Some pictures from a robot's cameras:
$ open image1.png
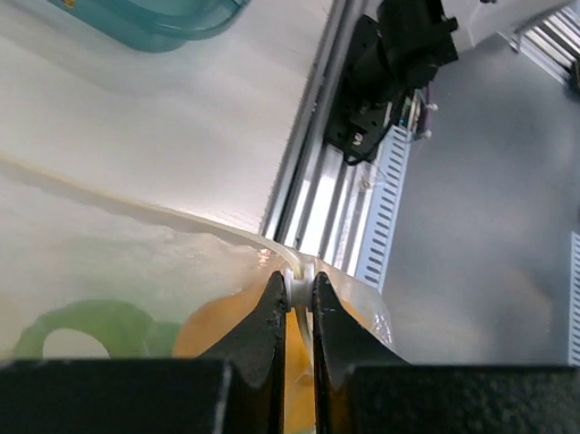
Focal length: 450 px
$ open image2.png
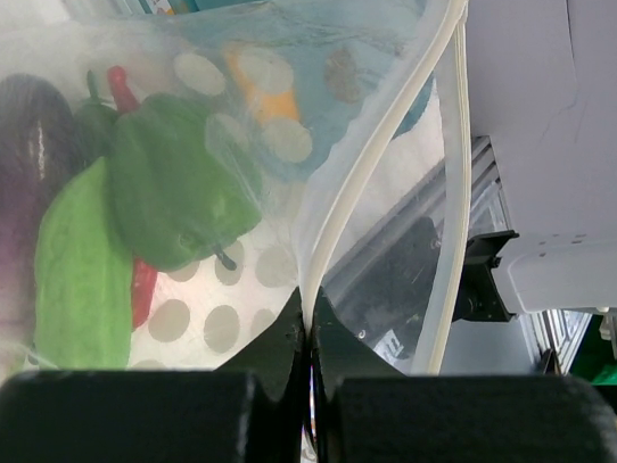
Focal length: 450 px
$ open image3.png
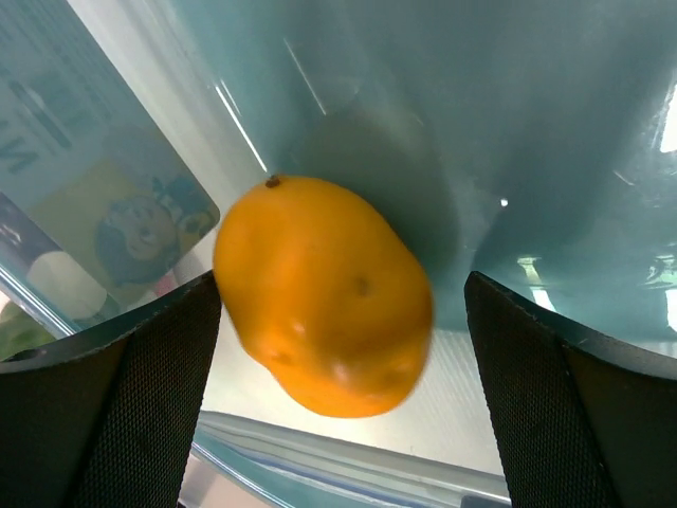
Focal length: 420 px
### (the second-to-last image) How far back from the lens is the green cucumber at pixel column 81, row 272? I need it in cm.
22.9

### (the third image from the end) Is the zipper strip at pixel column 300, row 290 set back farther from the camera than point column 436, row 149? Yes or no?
no

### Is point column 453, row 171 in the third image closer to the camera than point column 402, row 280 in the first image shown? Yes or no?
yes

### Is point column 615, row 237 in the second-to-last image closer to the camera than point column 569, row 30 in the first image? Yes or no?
yes

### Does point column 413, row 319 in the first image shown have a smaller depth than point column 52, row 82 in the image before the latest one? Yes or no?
no

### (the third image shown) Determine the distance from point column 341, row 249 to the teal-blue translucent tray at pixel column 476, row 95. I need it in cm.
6.0

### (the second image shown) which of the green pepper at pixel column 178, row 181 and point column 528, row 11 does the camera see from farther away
point column 528, row 11

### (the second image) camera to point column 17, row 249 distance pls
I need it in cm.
25.3

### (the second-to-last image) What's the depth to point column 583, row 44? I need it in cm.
53.1

